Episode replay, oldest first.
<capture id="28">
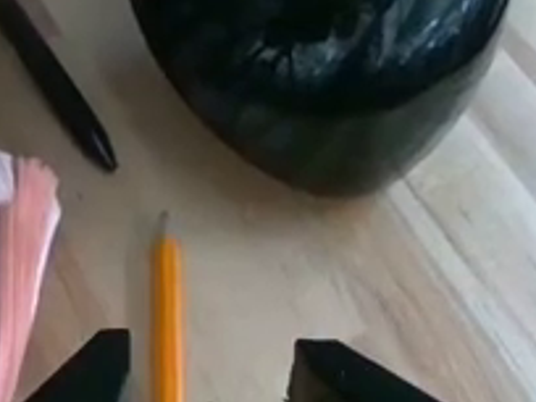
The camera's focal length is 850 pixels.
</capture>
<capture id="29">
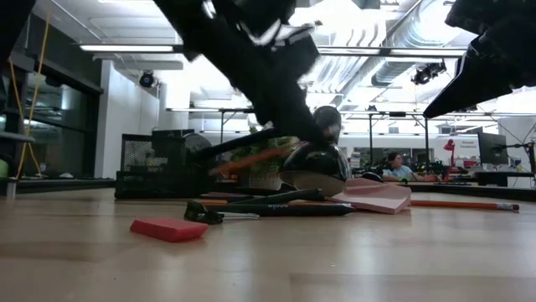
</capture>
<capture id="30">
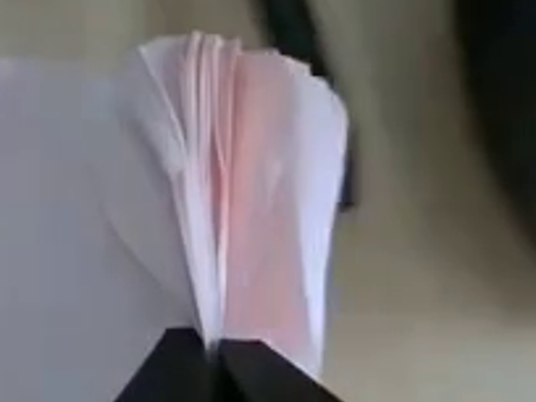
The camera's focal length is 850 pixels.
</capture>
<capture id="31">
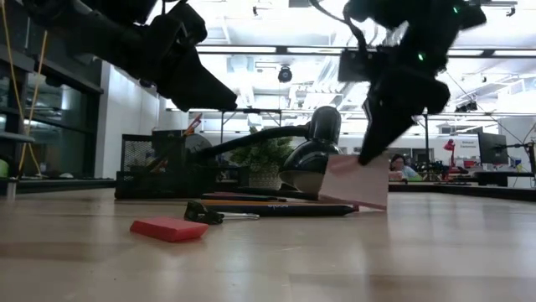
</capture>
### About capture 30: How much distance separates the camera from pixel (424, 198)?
7.1 inches from the camera.

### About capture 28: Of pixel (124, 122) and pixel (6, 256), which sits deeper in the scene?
That's pixel (124, 122).

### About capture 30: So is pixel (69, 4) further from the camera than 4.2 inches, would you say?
Yep

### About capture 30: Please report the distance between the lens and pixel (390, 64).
It's roughly 7.2 inches from the lens.

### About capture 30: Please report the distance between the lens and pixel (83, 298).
Estimated at 5.6 inches.

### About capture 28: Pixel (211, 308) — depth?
Approximately 9.7 inches.

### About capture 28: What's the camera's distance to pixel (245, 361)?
Close to 9.4 inches.

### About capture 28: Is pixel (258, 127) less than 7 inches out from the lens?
Nope

